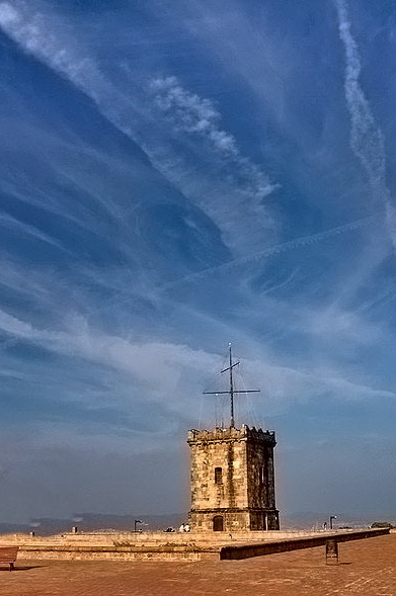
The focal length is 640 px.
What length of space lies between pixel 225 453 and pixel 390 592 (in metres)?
34.0

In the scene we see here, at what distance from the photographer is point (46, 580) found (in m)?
13.1

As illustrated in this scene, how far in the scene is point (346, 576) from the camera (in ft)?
41.6

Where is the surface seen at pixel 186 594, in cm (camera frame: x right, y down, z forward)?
(-19, 493, 1037)

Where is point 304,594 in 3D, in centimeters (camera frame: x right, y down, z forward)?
(173, 487, 1017)

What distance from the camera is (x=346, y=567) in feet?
48.0

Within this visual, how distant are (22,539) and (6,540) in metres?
0.83

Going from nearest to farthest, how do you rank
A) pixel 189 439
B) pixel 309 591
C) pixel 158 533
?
pixel 309 591, pixel 158 533, pixel 189 439

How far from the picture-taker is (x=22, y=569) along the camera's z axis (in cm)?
1573

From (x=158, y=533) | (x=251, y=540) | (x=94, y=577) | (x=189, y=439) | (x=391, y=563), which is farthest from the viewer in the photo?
(x=189, y=439)

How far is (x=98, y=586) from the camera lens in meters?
11.8

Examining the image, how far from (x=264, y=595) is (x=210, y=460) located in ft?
114

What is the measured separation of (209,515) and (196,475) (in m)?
2.92

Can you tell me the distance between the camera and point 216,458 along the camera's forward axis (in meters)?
44.1

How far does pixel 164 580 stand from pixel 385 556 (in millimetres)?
8726

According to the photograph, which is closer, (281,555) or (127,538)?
(281,555)

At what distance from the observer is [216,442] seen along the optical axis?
44413 millimetres

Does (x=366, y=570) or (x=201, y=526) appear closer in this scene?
(x=366, y=570)

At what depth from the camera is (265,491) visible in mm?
45071

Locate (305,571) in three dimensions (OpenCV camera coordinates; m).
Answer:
(2.35, 6.02, 13.68)

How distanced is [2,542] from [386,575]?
2000 centimetres

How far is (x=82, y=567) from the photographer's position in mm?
15664
